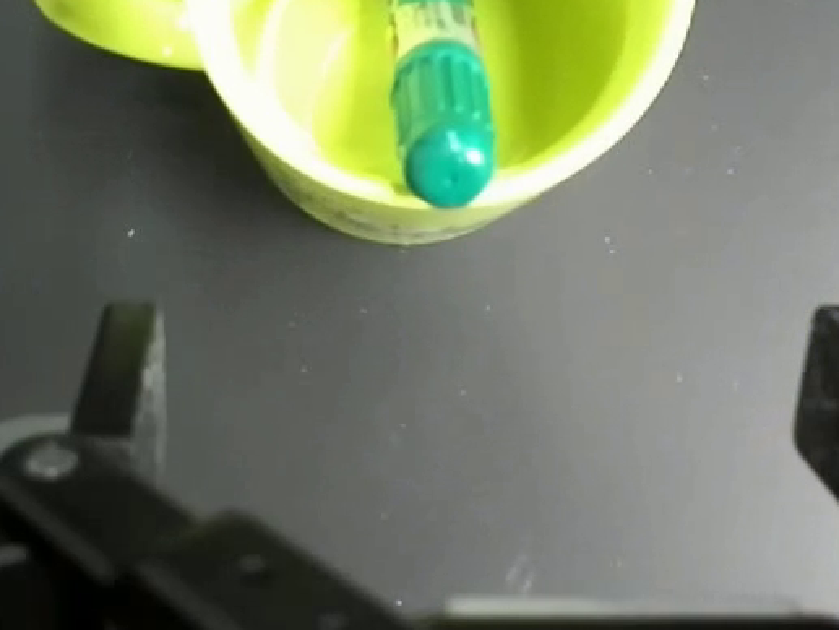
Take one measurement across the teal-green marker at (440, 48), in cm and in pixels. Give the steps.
True size ≈ 1.5 cm
Opposite edges: (394, 55), (480, 44)
Apparent size = √((480 - 394)² + (55 - 44)²) = 87 px
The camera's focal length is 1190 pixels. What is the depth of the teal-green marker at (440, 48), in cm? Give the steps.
Distance from the camera = focal length · true size / apparent size = 1190 · 1.5 / 87 = 20.5 cm
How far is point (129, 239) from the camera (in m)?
0.298
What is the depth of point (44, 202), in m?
0.300
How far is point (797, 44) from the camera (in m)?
0.291
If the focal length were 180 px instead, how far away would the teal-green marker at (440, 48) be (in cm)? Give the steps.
Distance from the camera = focal length · true size / apparent size = 180 · 1.5 / 87 = 3.1 cm
